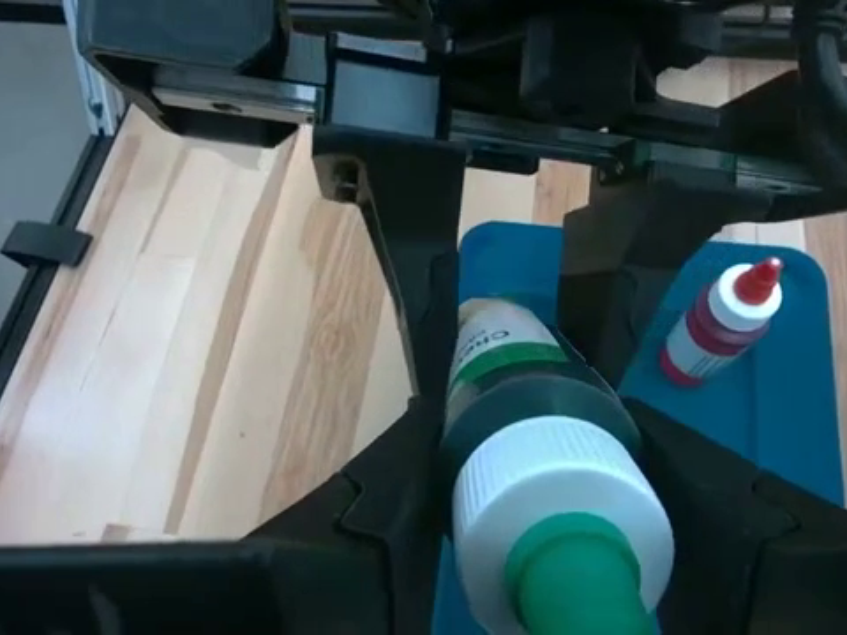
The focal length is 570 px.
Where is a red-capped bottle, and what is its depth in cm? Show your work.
Position in the image: (726, 323)
Edge pixels: (700, 295), (750, 344)
Apparent size = √((750 − 700)² + (344 − 295)²) = 70 px
Physical size ≈ 3.1 cm
Depth = focal length × physical size / apparent size = 570 × 3.1 / 70 = 25.2 cm
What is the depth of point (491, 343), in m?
0.109
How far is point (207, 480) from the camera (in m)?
0.331
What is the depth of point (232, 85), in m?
0.110
